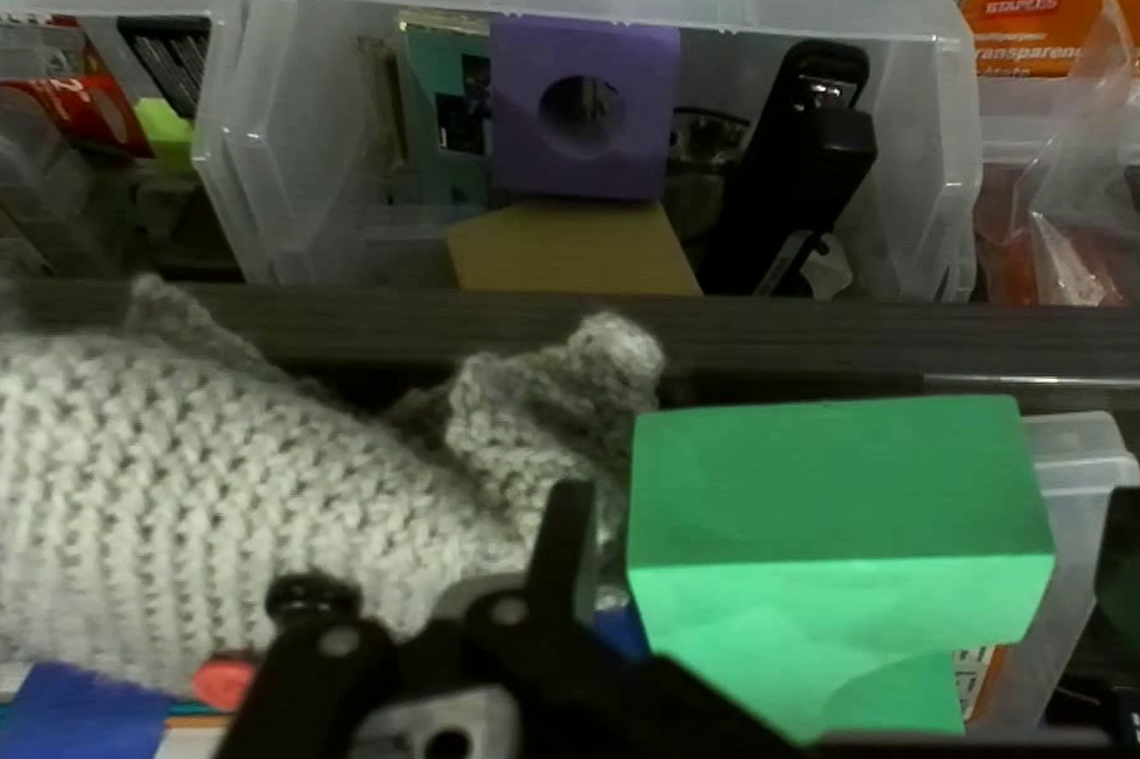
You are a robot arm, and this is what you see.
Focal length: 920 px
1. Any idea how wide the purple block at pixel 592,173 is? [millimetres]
75 millimetres
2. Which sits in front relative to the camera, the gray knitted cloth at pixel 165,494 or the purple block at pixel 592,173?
the gray knitted cloth
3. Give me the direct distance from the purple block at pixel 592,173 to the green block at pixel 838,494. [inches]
10.9 inches
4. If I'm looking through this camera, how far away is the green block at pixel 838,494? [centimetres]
16.5 centimetres
